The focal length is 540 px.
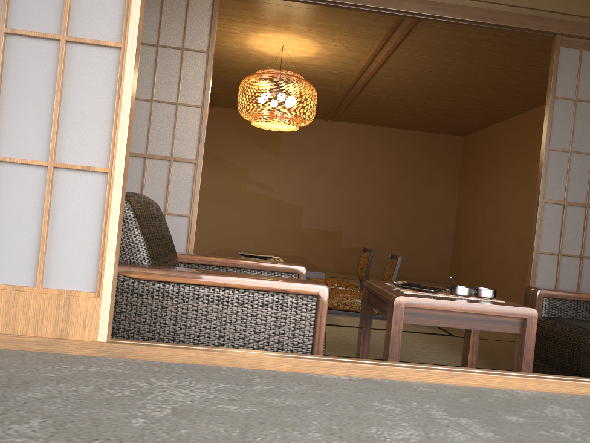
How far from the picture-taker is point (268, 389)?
43.0 inches

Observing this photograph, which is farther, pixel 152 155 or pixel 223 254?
pixel 223 254

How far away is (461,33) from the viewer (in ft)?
15.2

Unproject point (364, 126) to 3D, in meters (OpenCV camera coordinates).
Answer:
(1.17, -1.59, 8.97)

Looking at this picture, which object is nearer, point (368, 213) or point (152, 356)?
point (152, 356)

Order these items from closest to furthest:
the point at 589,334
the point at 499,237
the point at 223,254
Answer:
the point at 589,334
the point at 223,254
the point at 499,237

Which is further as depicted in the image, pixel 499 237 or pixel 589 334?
pixel 499 237

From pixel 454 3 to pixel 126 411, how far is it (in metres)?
2.90

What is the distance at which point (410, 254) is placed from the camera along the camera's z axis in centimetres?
902

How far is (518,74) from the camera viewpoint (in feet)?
18.2

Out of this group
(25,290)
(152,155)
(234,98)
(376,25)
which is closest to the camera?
(25,290)

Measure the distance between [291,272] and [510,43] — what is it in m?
3.46

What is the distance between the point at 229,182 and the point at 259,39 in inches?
147

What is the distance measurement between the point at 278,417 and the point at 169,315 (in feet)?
2.86

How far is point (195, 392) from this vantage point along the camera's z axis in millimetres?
1027

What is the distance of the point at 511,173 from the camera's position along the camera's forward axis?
23.7 feet

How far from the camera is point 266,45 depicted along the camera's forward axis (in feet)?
17.9

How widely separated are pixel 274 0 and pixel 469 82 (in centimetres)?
268

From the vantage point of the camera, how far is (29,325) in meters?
1.20

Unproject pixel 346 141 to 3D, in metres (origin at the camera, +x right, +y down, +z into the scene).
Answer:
(0.85, -1.32, 8.94)

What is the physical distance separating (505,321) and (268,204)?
23.0 feet

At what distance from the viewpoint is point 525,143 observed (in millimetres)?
6941

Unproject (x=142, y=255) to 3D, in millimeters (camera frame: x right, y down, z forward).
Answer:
(-523, 115, 1841)
